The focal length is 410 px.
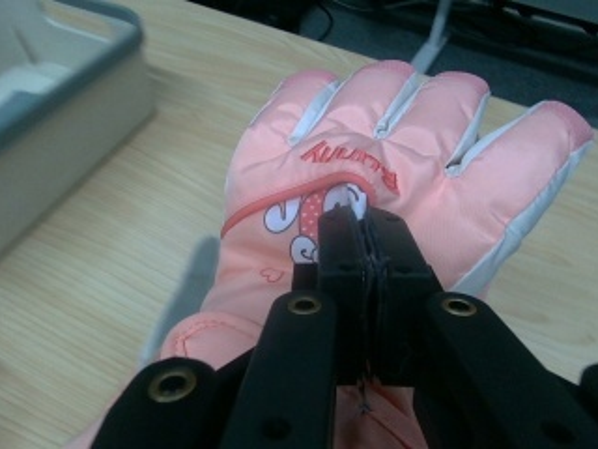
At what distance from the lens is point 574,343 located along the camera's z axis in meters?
0.27

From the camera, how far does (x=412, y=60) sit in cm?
151.8

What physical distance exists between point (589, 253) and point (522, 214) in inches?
10.59

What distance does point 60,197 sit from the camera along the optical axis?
0.34 m

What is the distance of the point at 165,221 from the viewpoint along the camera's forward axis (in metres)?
0.33

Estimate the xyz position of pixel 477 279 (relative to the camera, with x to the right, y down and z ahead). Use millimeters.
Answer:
(52, 16, 115)

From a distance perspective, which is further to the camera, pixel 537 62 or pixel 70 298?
pixel 537 62

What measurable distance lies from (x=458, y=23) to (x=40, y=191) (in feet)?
5.97

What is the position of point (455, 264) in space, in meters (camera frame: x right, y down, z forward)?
(0.044, 0.011, 0.114)

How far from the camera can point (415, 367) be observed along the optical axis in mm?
79

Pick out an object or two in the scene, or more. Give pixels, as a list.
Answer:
- pink glove [389,159]

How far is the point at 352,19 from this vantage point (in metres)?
1.70

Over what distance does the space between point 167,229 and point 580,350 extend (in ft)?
1.04

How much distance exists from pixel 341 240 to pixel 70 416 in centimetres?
23.9

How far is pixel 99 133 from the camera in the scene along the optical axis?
345 millimetres

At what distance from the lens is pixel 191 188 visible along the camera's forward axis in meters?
0.35

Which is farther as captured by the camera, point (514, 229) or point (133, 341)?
point (133, 341)

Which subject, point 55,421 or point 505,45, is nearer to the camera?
point 55,421
